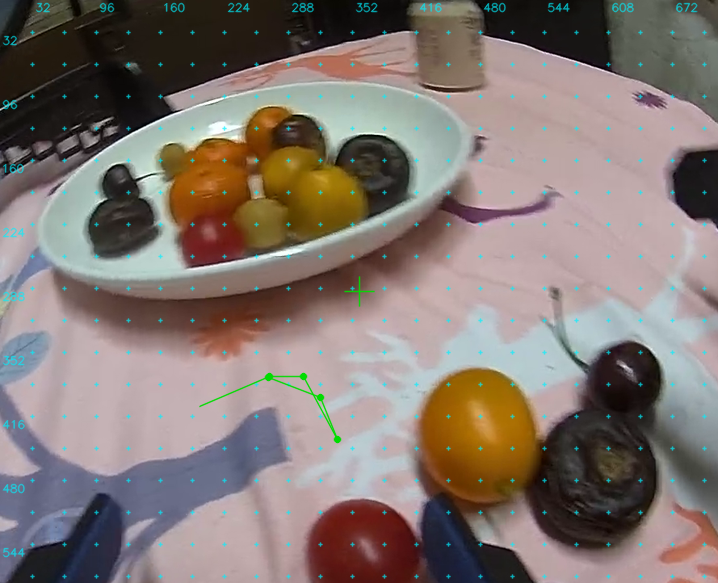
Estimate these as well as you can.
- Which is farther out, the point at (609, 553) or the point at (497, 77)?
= point at (497, 77)
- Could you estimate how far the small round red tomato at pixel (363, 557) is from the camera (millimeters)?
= 105
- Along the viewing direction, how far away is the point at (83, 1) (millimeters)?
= 875
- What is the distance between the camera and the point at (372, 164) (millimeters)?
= 241
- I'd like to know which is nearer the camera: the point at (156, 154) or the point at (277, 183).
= point at (277, 183)
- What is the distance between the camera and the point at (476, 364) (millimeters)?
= 179
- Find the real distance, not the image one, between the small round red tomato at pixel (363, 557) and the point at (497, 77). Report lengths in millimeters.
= 470
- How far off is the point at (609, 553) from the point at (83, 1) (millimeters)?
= 1269
